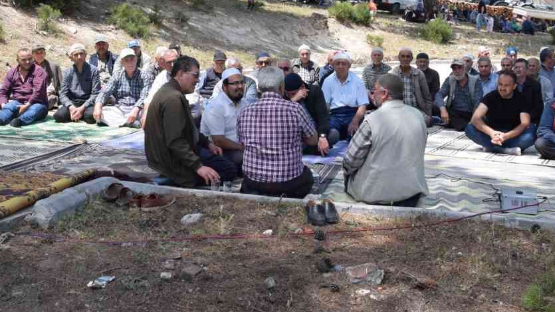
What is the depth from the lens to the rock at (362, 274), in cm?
475.8
